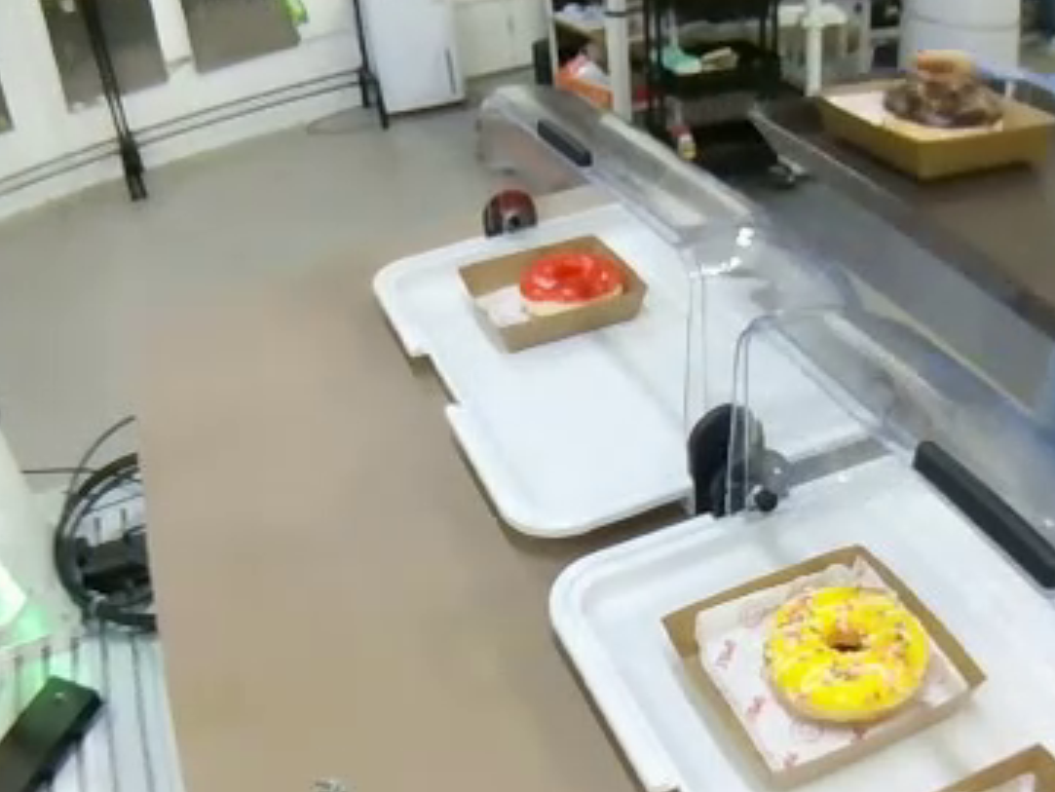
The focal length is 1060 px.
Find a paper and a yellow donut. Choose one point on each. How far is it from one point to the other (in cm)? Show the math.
Paper: pixel (729, 632), depth ≈ 63.0 cm
Yellow donut: pixel (846, 650), depth ≈ 58.9 cm
Gap across the image ≈ 6.3 cm
Depth gap = 63.0 − 58.9 = 4.1 cm
Straight-line distance = √(gap across the image² + depth gap²) = √(6.3² + 4.1²) = 7.5 cm
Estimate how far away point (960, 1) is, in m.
3.034
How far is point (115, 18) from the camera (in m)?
3.669
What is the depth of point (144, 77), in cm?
387.3
